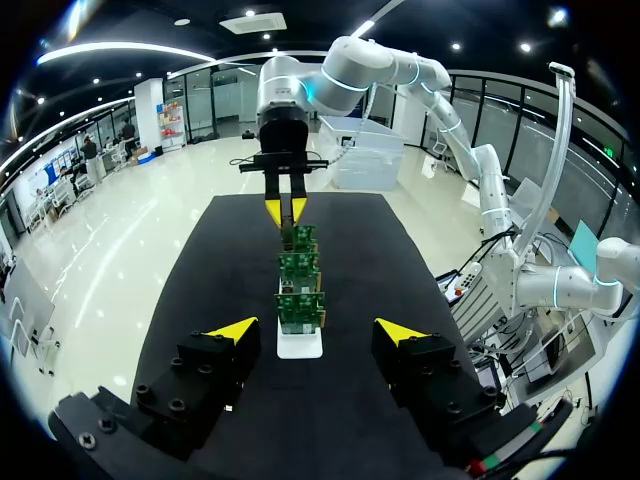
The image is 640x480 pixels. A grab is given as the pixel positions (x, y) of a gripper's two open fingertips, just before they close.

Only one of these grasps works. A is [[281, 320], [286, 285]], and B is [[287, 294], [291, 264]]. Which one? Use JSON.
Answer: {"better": "A", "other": "finger_hits_object"}

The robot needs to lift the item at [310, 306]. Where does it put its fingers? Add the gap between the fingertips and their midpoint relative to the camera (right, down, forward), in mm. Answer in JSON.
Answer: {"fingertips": [[272, 306], [327, 301]], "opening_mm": 77, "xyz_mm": [-30, 85, 284]}

